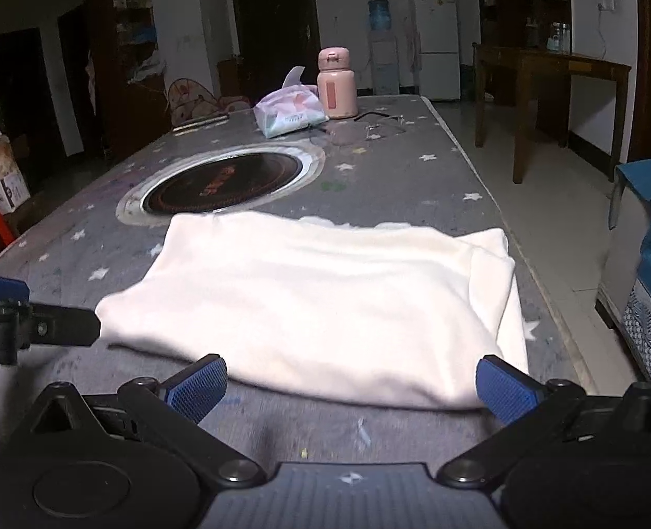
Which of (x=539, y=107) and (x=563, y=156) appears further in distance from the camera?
(x=539, y=107)

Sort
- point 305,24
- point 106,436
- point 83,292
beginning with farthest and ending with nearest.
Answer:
1. point 305,24
2. point 83,292
3. point 106,436

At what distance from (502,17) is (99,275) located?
4.523m

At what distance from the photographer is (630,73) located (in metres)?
1.486

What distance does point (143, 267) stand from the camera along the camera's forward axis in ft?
1.113

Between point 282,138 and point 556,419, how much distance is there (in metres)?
0.670

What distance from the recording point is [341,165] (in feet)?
1.639

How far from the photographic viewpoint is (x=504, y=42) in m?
3.423

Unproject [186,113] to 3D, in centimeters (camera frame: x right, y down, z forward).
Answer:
(-151.3, -161.4, 374.5)

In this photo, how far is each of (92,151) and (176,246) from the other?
4.733m

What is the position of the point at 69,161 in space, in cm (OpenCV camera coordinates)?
(-332.9, -131.7, 405.5)

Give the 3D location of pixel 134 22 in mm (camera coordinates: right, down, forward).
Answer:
(-2025, -2485, 3050)

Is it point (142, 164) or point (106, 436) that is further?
point (142, 164)

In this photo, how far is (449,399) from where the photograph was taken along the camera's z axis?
6.47 inches

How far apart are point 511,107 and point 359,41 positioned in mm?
1954

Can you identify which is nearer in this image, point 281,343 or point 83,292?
point 281,343

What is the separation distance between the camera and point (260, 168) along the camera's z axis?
54.8 cm

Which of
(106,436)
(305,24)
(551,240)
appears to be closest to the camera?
(106,436)

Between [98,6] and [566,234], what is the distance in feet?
13.655

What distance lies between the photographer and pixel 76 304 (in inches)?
11.71

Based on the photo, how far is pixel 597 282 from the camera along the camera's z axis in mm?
1188

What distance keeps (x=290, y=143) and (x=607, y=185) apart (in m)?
2.205

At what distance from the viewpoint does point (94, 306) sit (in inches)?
11.50
